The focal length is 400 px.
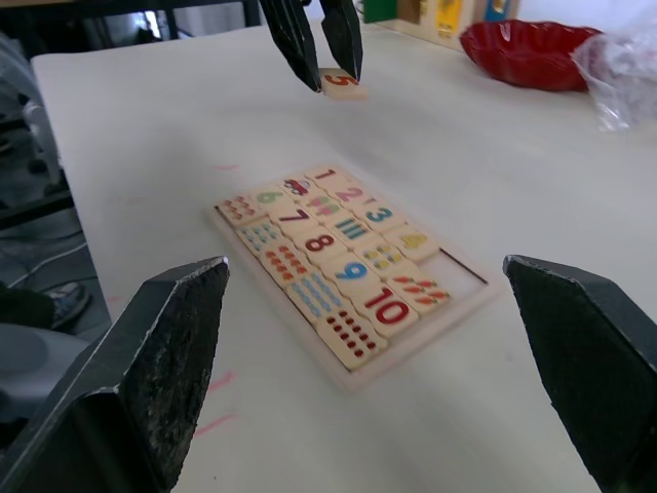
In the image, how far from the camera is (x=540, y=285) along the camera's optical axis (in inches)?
3.38

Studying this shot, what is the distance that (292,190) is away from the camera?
13.47 inches

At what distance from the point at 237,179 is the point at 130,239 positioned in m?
0.107

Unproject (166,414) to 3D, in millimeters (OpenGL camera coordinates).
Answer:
(-26, -28, -66)

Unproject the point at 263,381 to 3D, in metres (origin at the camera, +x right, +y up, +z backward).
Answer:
(-0.033, -0.072, -0.212)

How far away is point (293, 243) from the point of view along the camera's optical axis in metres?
0.290

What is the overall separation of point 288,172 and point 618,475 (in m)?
0.336

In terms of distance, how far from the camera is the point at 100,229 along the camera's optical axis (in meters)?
0.315

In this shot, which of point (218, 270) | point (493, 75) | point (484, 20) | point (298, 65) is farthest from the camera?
point (484, 20)

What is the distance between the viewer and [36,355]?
1.239 ft

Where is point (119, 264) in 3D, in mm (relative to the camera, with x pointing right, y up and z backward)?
(-147, -13, -284)

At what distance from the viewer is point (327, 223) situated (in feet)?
1.006

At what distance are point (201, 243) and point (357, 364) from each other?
0.496 feet

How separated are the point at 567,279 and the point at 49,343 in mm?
463

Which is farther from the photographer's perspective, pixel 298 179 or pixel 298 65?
pixel 298 179

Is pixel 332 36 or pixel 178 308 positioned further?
pixel 332 36

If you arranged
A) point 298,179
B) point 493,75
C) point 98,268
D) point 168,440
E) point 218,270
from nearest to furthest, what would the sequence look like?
point 168,440
point 218,270
point 98,268
point 298,179
point 493,75

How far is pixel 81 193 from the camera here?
35.4 cm

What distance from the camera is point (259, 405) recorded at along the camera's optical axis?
20.3cm

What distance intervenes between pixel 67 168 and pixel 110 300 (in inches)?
8.20

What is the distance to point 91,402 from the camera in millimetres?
54

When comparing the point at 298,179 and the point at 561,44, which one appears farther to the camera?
the point at 561,44

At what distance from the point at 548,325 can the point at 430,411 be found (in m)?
0.131
